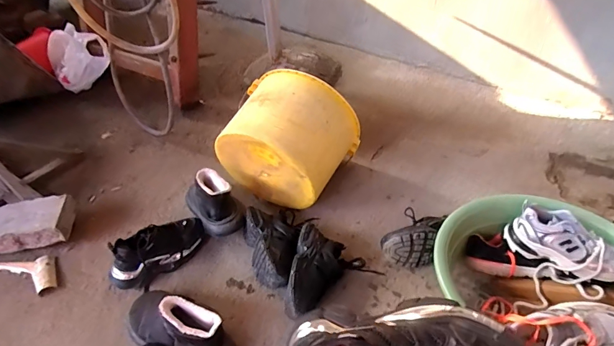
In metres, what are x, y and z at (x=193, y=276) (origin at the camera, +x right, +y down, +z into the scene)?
(-0.290, 0.265, 0.998)

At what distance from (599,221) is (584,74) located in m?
0.733

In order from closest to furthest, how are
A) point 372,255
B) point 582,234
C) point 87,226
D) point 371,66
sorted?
point 582,234 < point 372,255 < point 87,226 < point 371,66

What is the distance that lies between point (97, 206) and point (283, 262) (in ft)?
2.213

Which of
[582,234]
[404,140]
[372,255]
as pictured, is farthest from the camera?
[404,140]

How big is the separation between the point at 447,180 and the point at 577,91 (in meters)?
0.616

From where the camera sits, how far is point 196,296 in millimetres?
955

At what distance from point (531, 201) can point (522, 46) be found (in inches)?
30.76

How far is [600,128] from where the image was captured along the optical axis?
4.381 ft

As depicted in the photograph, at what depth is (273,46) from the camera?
158.0cm

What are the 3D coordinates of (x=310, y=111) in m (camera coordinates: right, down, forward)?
(0.009, -0.169, 1.080)

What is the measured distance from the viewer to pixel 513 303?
83.2 cm

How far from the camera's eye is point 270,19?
150.0cm

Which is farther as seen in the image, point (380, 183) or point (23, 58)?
point (23, 58)

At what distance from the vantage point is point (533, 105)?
1.470 metres

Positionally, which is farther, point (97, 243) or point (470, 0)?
point (470, 0)

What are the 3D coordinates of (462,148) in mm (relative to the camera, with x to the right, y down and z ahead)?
(544, -86, 1363)

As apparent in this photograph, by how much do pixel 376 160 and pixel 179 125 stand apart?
0.742 meters

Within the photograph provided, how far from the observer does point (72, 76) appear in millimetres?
1622

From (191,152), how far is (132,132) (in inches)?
13.46

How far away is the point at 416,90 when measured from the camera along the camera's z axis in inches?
63.13

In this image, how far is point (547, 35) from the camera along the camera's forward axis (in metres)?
1.339

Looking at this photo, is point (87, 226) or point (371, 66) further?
point (371, 66)
